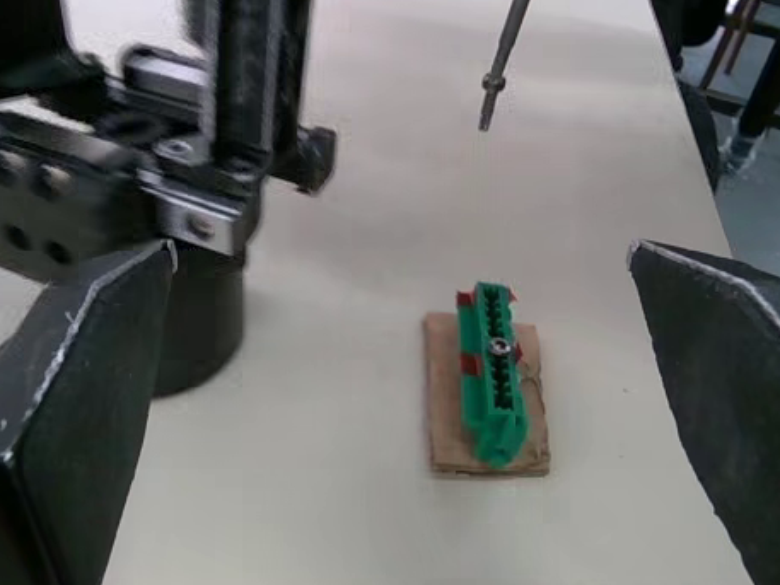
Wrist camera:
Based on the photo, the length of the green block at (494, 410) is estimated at 5 cm.
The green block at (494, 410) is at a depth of 15 cm.
